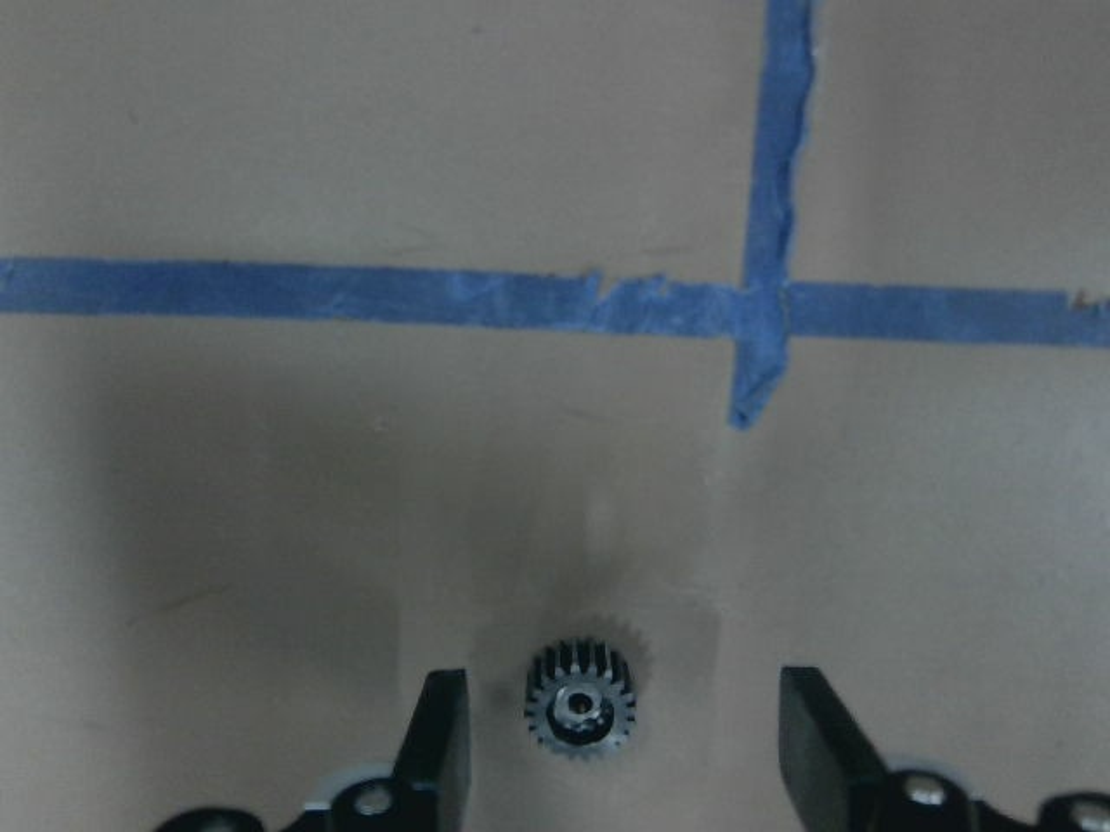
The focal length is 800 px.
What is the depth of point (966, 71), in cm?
13.7
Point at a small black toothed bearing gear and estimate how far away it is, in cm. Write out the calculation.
Location: (580, 701)
Opposite edges: (580, 638), (580, 756)
Size in pixels = 756 − 638 = 118 px
Actual size ≈ 2.3 cm
Depth = focal length × actual size / size in pixels = 800 × 2.3 / 118 = 15.6 cm
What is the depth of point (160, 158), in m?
0.140
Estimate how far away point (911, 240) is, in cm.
14.4
